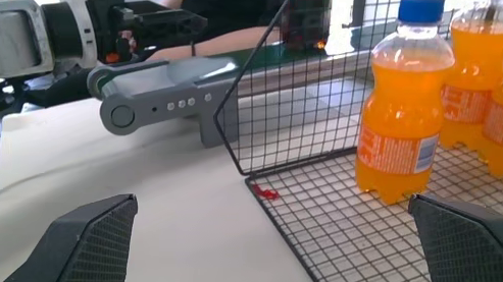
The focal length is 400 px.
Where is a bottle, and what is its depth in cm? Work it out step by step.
Pixel: (411, 59)
Edge pixels: (372, 93), (441, 104)
Apparent size = sqrt((441 - 372)^2 + (104 - 93)^2) = 70 px
Real size ≈ 5.1 cm
Depth = focal length * real size / apparent size = 400 * 5.1 / 70 = 29.1 cm
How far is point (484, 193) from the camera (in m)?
0.342
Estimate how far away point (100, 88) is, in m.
0.426
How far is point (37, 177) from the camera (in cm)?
43.0
